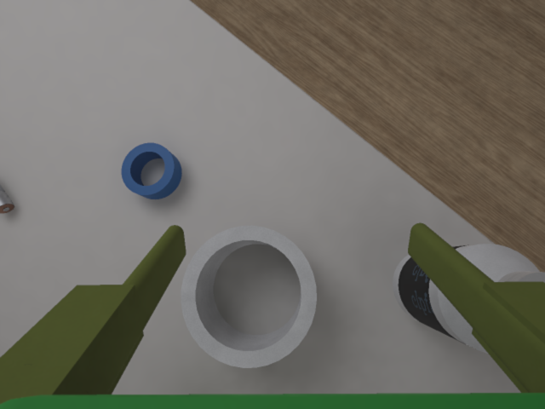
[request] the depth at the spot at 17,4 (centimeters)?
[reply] About 34.4cm.
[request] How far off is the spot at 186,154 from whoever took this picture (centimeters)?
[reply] About 29.3cm.
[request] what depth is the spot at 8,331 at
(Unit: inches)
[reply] About 10.8in.
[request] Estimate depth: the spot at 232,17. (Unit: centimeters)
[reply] About 141.7cm.
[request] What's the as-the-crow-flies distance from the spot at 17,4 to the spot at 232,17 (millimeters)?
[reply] About 1253mm.
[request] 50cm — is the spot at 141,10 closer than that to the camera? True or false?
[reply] True.
